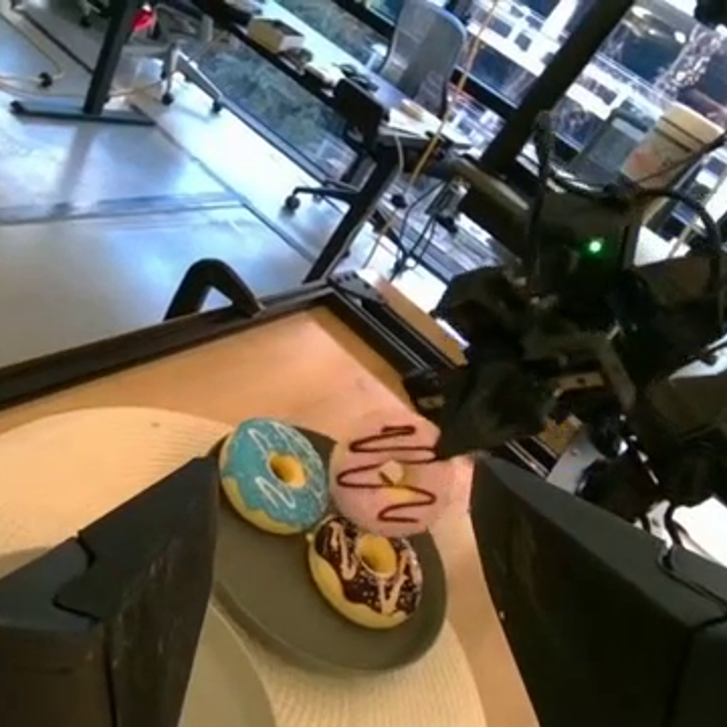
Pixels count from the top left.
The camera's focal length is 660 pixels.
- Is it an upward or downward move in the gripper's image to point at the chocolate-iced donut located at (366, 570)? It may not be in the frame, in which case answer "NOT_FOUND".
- Down.
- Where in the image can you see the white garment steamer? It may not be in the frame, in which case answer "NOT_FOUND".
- NOT_FOUND
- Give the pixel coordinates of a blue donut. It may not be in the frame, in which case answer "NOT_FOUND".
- (273, 479)
